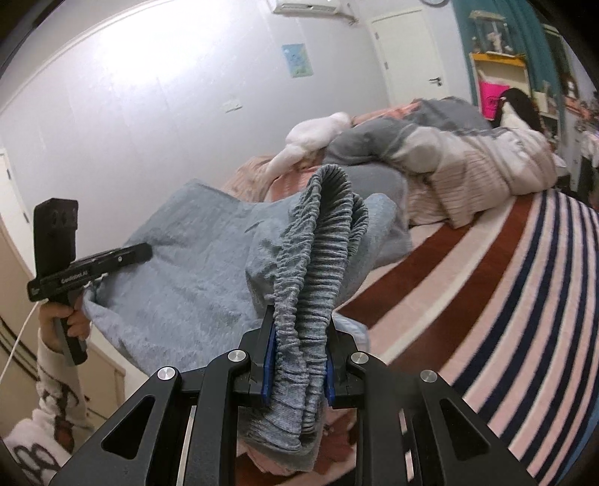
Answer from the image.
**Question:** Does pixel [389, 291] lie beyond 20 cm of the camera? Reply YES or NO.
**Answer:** YES

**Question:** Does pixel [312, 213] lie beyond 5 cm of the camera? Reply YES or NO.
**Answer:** YES

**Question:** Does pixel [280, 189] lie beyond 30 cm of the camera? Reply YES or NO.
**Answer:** YES

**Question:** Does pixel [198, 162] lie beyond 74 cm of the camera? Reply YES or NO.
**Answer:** YES

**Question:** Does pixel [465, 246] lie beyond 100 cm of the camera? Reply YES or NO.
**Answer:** NO

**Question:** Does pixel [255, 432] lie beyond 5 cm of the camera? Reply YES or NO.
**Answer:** YES

